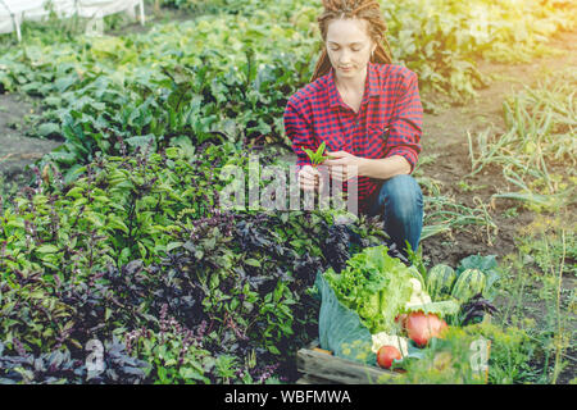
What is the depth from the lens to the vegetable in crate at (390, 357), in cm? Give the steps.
Edges: (376, 357), (401, 357)
Actual size parallel to the image plane: about 9.7 cm
Size in pixels = 401 - 376 = 25 px
Focal length: about 580 px
Depth = focal length * actual size / size in pixels = 580 * 9.7 / 25 = 225.0 cm
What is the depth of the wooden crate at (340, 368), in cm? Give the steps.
Edges: (297, 371), (399, 373)
Actual size parallel to the image plane: about 37.7 cm
Size in pixels = sqrt((399 - 297)^2 + (373 - 371)^2) = 102 px
Depth = focal length * actual size / size in pixels = 580 * 37.7 / 102 = 214.4 cm
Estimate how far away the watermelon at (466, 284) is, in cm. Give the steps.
Edges: (453, 285), (485, 285)
Actual size parallel to the image plane: about 14.7 cm
Size in pixels = 485 - 453 = 32 px
Depth = focal length * actual size / size in pixels = 580 * 14.7 / 32 = 266.4 cm
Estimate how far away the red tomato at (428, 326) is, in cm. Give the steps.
Edges: (404, 325), (447, 325)
Actual size parallel to the image plane: about 17.6 cm
Size in pixels = 447 - 404 = 43 px
Depth = focal length * actual size / size in pixels = 580 * 17.6 / 43 = 237.4 cm
